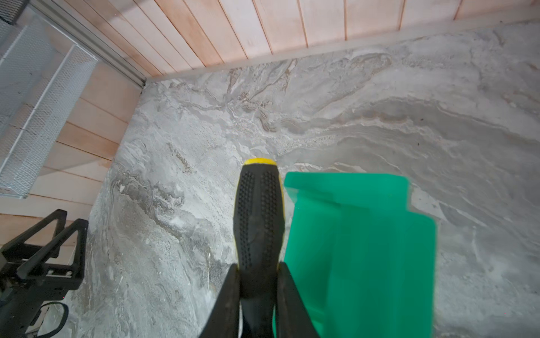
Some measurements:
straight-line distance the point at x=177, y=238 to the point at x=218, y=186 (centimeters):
11.6
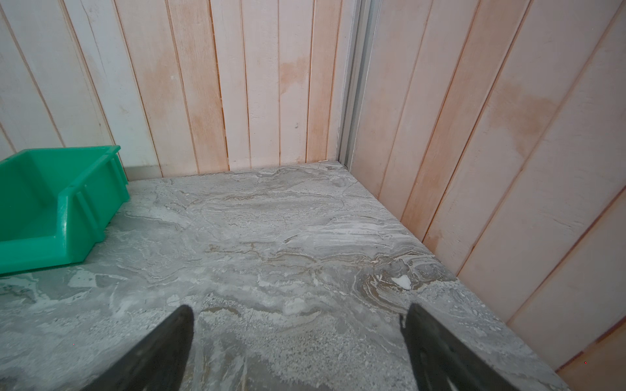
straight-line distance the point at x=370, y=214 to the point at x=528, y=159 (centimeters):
19.2
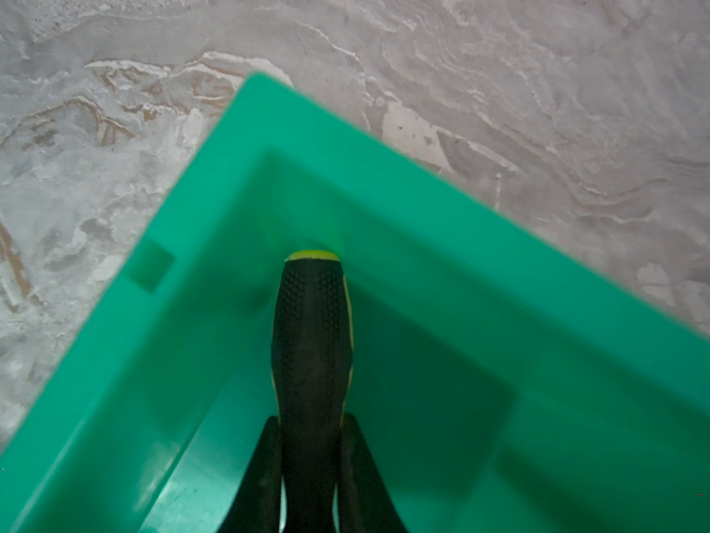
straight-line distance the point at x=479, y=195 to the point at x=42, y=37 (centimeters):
21.7
